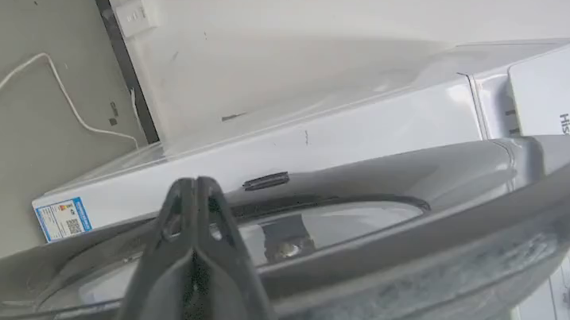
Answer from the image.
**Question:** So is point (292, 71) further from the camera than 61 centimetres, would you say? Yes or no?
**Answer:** yes

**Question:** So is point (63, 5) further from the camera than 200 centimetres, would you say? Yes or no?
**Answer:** no

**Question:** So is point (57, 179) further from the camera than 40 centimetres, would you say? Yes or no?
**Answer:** yes

